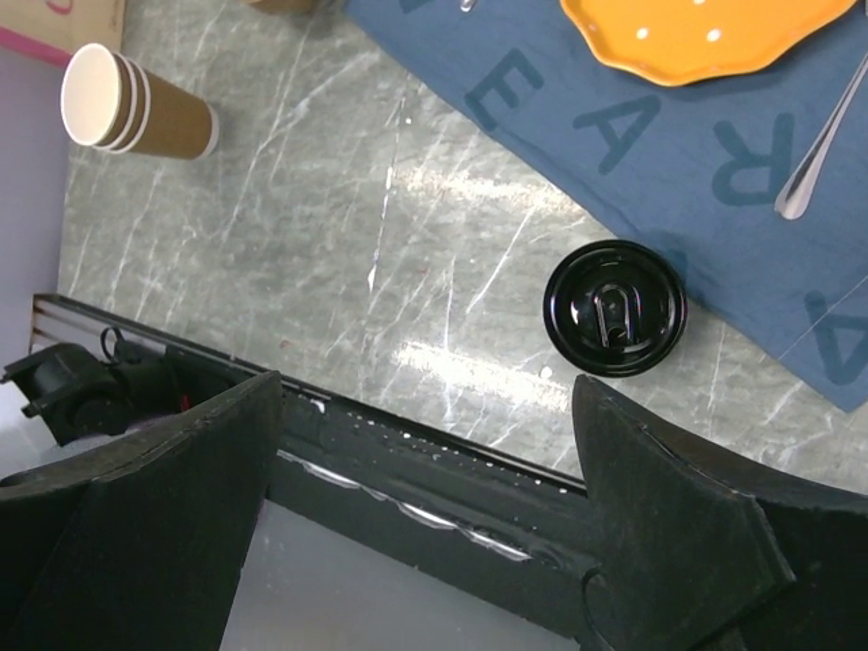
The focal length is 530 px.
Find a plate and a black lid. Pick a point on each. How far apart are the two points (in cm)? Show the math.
Plate: pixel (670, 41), depth ≈ 35.6 cm
Black lid: pixel (616, 299), depth ≈ 36.0 cm
Difference in the image plane ≈ 17.8 cm
Depth difference = 36.0 - 35.6 = 0.4 cm
Distance = √(difference in the image plane² + depth difference²) = √(17.8² + 0.4²) = 17.8 cm
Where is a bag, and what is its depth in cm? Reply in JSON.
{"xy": [46, 30], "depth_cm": 56.5}
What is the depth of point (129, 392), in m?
0.54
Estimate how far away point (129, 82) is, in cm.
46.7
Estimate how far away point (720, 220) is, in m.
0.35
